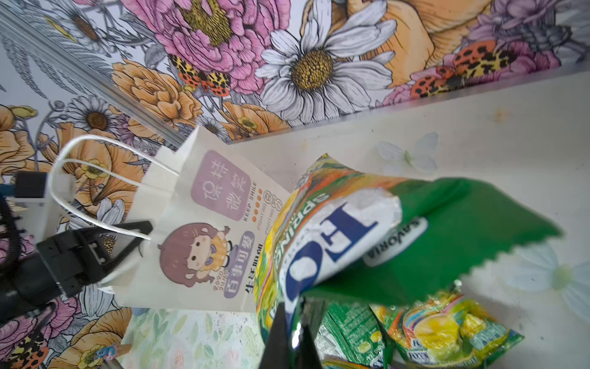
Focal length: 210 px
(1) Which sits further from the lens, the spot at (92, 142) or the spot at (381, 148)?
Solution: My answer is the spot at (92, 142).
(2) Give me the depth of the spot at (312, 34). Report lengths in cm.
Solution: It's roughly 38.2cm from the lens.
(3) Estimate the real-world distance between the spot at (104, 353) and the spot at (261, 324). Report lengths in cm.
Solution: Looks like 74.8cm.
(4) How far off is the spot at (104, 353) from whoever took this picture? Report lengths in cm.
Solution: Roughly 56.8cm from the viewpoint.
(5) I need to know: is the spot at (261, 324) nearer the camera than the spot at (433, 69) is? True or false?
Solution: True
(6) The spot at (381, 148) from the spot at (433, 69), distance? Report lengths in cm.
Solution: Around 15.9cm.
